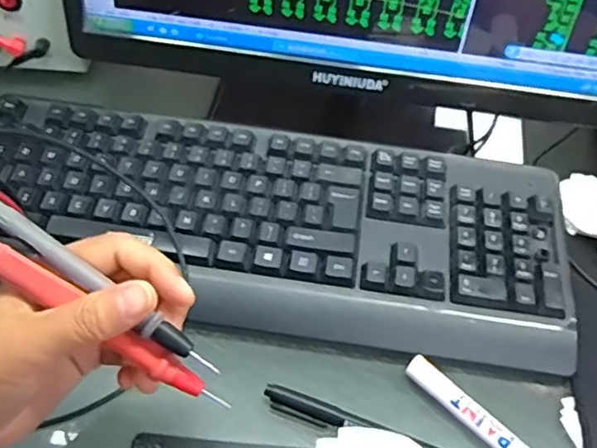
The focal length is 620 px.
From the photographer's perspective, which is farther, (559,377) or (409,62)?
(409,62)

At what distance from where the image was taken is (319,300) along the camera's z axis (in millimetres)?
408

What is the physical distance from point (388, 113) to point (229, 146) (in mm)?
194

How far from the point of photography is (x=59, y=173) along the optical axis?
1.437ft

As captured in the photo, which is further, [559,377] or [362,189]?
[362,189]

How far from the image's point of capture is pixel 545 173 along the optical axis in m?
0.473

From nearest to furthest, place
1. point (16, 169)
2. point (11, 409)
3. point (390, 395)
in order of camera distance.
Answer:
point (11, 409) → point (390, 395) → point (16, 169)

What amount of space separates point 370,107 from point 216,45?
6.96 inches

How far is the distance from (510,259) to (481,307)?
4.1 cm

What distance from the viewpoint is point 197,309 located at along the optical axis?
0.405 metres

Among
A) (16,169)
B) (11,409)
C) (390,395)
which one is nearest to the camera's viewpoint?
(11,409)

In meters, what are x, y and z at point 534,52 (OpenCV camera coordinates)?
(0.167, -0.121, 0.437)

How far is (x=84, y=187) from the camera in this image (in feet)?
1.429

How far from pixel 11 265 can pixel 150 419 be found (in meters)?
0.141

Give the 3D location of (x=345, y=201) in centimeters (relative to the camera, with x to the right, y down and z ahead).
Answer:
(3.3, -1.6, 43.9)

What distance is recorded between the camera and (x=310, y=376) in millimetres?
394

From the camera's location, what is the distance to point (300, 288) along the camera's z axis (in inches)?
16.03

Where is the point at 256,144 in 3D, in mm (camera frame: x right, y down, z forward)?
(-32, -60, 465)

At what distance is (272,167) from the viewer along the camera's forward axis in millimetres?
454

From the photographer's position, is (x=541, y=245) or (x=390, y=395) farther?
(x=541, y=245)

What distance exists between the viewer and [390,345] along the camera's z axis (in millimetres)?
408

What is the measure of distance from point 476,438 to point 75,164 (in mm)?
324

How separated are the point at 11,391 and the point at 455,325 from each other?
267mm
